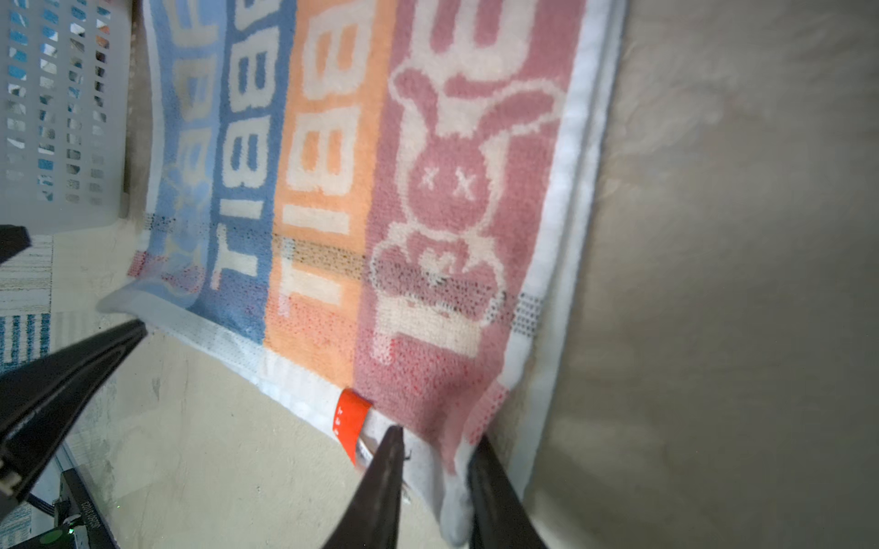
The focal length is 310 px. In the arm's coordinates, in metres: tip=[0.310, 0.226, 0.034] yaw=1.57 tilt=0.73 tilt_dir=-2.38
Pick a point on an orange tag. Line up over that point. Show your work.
Orange tag: at (352, 408)
Where the gripper would land: (440, 439)
Gap right in the image ≈ -0.038 m
Gap up in the image ≈ 0.002 m
Image right, in the arm's axes = (cos(yaw), sin(yaw)) = (cos(1.57), sin(1.57)) = (0.001, 1.000)
Image up, in the arm's axes = (-sin(yaw), cos(yaw)) = (-1.000, 0.001)
Move = gap right × image right + gap up × image up = -0.038 × (0.001, 1.000) + 0.002 × (-1.000, 0.001) = (-0.002, -0.038) m
New position = tip + move = (0.310, 0.226) + (-0.002, -0.038) = (0.308, 0.188) m
Distance to move = √((-0.002)² + (-0.038)²) = 0.038 m
Already lined up (within 0.02 m)? 0.038 ≥ 0.02, so no
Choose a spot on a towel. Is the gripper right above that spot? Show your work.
Towel: at (367, 180)
Where the gripper would land: (440, 439)
Gap right in the image ≈ -0.028 m
Gap up in the image ≈ 0.082 m
Image right, in the arm's axes = (cos(yaw), sin(yaw)) = (cos(1.57), sin(1.57)) = (0.001, 1.000)
Image up, in the arm's axes = (-sin(yaw), cos(yaw)) = (-1.000, 0.001)
Move = gap right × image right + gap up × image up = -0.028 × (0.001, 1.000) + 0.082 × (-1.000, 0.001) = (-0.082, -0.028) m
New position = tip + move = (0.310, 0.226) + (-0.082, -0.028) = (0.228, 0.198) m
Distance to move = √((-0.082)² + (-0.028)²) = 0.087 m
Lined up (within 0.02 m)? 0.087 ≥ 0.02, so no
